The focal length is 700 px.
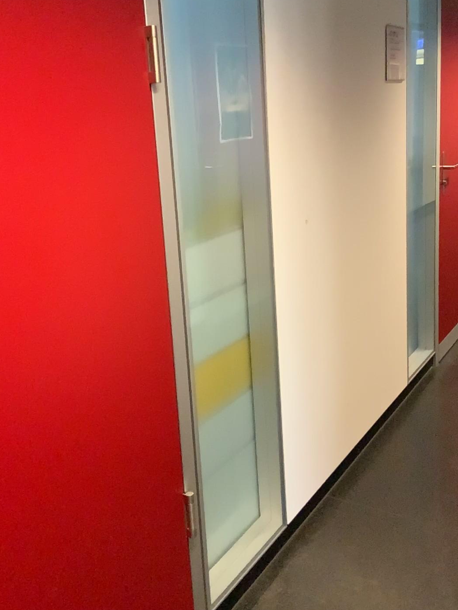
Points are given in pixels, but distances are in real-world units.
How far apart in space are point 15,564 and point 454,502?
170 centimetres

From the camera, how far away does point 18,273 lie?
128cm

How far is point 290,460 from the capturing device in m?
2.35

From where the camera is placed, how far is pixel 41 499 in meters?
1.39

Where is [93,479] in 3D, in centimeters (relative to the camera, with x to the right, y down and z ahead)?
(-29, 37, 151)

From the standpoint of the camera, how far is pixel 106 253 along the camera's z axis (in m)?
1.48

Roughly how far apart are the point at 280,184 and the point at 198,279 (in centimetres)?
41

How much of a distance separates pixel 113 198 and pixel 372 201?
5.11 ft

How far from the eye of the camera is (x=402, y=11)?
2.84 metres

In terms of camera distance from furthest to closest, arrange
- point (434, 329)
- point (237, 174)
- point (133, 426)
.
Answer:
point (434, 329)
point (237, 174)
point (133, 426)

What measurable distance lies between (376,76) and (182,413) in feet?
5.37

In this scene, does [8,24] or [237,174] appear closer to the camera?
[8,24]

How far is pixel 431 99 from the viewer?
131 inches

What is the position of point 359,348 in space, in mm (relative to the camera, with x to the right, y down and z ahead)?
(520, 172, 2791)

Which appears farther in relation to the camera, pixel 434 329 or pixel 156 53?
pixel 434 329

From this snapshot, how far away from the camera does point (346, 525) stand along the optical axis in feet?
8.03

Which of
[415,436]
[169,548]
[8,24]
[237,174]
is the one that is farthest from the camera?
[415,436]

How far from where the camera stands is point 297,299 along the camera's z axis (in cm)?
225

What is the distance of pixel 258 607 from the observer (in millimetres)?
2099

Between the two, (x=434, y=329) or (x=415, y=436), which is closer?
(x=415, y=436)

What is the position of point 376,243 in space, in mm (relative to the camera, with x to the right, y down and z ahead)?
(607, -253, 2859)

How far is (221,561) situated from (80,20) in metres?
1.55

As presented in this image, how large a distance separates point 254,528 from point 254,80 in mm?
1408
